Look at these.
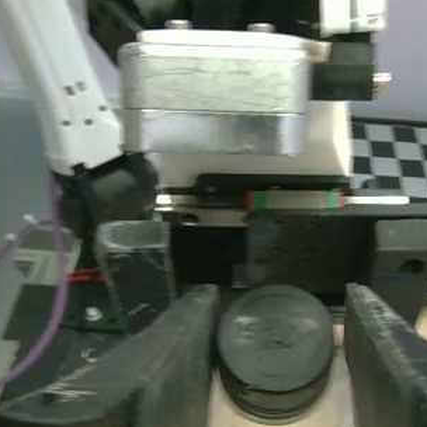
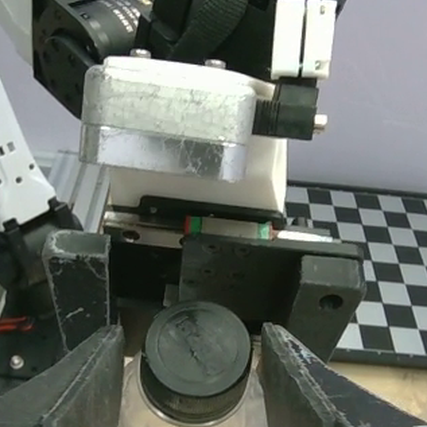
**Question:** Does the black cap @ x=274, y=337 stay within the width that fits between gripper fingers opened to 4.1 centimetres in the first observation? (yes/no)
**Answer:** yes

